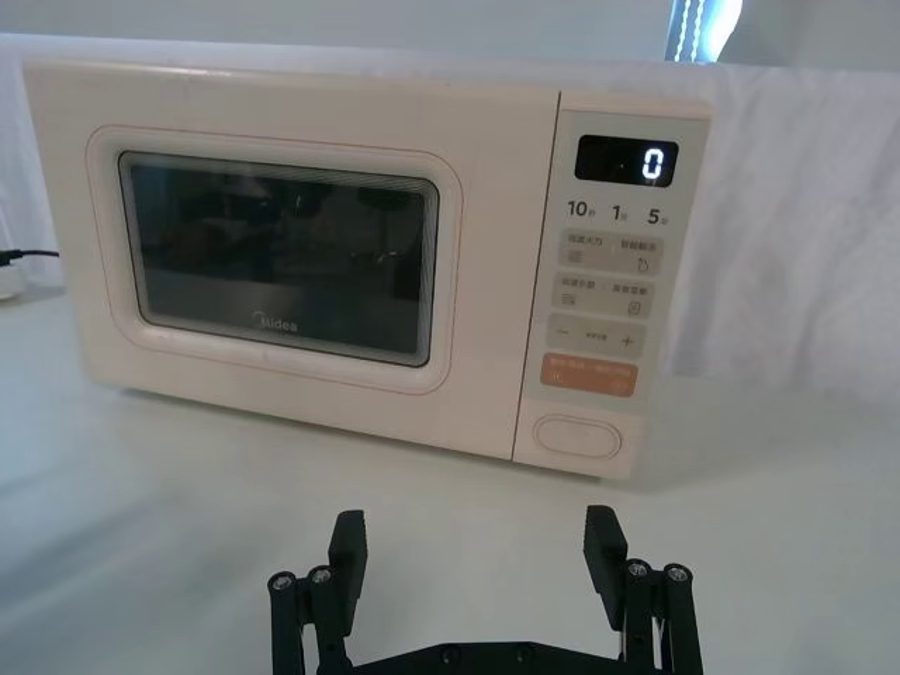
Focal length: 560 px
3D distance between the orange key at (x=589, y=374) and the button at (x=577, y=438): 1.8 inches
approx. length of the button at (x=577, y=438): 2.3 inches
